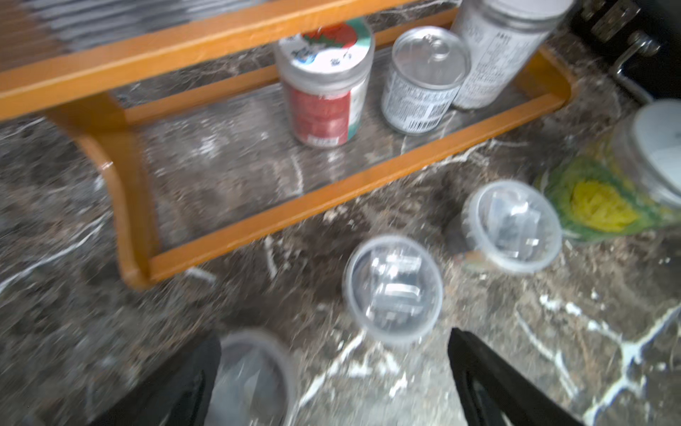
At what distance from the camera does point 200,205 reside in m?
0.250

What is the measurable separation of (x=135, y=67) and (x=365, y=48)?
6.06 inches

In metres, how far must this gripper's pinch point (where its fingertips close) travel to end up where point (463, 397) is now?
0.051

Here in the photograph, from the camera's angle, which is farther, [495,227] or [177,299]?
[177,299]

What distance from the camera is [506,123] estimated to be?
0.268m

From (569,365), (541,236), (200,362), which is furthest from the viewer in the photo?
(569,365)

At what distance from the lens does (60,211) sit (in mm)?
246

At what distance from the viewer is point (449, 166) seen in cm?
27.5

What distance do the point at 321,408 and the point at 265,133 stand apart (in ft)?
0.855

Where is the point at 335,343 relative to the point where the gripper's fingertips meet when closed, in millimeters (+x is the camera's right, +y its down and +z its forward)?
(1, 62, 113)

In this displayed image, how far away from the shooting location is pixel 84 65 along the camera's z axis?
4.02 inches

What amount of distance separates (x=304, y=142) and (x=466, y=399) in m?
0.235

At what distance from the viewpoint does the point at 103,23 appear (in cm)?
11.5

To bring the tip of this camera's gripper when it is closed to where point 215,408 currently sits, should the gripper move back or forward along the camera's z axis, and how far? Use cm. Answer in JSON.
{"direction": "forward", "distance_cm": 4.6}

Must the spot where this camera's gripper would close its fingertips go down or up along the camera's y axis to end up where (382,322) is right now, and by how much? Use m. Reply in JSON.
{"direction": "down", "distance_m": 0.022}

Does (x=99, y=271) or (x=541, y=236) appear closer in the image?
(x=541, y=236)

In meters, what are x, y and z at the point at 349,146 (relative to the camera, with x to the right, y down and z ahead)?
(0.018, -0.066, 0.278)

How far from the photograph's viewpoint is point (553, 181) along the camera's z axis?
235mm

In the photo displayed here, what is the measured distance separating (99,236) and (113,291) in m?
0.058

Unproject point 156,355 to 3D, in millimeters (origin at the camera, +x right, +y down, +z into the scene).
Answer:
(-151, 119, 203)

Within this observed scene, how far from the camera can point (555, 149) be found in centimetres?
28.6

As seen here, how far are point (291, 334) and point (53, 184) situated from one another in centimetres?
29.7

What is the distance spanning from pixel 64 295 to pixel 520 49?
466mm

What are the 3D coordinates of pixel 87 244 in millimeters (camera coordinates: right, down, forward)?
(-244, 35, 234)

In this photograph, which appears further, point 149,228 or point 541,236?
point 149,228

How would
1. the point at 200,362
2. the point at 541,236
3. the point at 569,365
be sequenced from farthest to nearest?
1. the point at 569,365
2. the point at 541,236
3. the point at 200,362

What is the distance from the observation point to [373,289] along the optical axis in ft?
0.553
